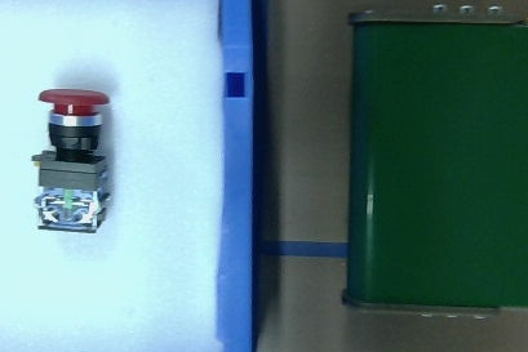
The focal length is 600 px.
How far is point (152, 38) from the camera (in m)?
0.348
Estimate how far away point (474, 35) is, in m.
0.309
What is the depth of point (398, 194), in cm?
32.0
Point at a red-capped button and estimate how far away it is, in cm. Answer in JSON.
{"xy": [70, 101], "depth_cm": 32.1}
